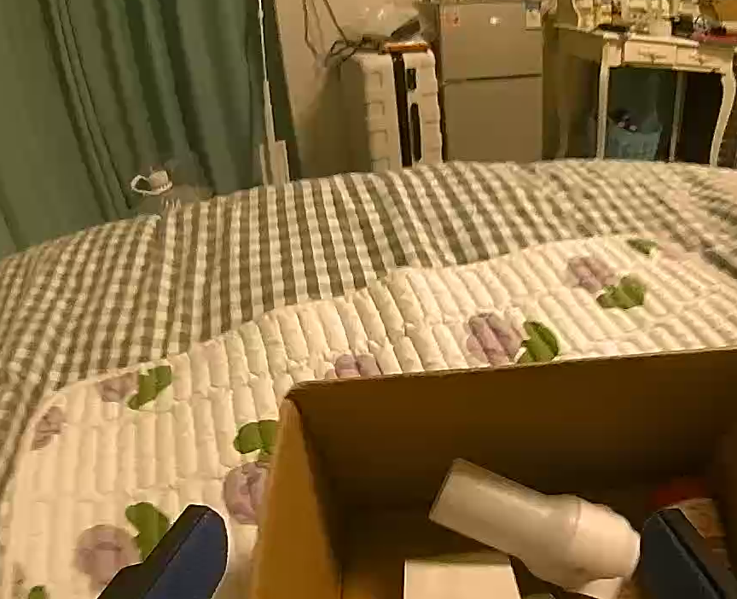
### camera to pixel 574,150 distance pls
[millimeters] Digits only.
2208

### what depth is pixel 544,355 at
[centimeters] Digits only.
34.0

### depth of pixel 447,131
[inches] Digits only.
73.1

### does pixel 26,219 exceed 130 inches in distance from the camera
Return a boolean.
false

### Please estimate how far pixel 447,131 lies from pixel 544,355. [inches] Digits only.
65.4

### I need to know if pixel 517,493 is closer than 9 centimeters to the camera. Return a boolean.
false

